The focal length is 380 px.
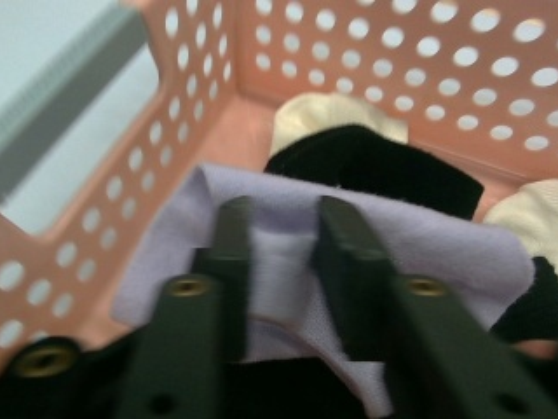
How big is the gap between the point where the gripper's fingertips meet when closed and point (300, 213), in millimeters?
10

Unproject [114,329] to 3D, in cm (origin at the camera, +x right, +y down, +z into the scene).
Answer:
(-6.7, 4.9, 15.0)

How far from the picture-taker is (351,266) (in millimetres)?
77

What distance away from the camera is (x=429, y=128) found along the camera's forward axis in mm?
188

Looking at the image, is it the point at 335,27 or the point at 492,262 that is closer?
the point at 492,262

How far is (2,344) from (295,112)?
0.149 m

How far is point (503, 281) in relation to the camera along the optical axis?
8.8 centimetres

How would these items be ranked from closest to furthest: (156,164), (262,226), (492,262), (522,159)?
1. (492,262)
2. (262,226)
3. (156,164)
4. (522,159)

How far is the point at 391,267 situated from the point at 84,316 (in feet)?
0.414

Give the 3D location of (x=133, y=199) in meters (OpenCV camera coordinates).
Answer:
(-0.061, -0.004, 0.154)

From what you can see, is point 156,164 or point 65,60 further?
point 156,164

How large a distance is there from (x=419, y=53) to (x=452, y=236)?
4.08 inches

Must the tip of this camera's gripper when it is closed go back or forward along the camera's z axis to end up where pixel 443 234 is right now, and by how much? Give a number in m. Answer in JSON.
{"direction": "back", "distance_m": 0.023}

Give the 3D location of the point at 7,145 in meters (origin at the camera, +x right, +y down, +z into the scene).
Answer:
(-0.074, -0.017, 0.098)

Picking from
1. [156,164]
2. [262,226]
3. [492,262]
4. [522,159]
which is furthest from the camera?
[522,159]

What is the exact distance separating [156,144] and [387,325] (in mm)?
120

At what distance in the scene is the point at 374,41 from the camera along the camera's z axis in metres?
0.165

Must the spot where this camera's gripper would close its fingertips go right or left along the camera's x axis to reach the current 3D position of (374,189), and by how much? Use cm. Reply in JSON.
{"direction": "right", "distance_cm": 3.3}

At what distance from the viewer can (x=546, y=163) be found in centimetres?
18.0

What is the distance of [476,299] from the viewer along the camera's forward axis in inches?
3.62

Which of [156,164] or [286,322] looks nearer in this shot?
[286,322]

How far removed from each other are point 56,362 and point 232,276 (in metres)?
0.033

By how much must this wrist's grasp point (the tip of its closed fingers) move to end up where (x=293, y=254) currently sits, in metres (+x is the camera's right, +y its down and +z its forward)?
(0.002, 0.005, -0.013)

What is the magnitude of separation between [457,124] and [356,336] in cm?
13.8

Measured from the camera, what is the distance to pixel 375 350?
8.0 centimetres

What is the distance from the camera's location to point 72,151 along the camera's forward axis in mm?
206

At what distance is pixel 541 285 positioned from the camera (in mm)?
123
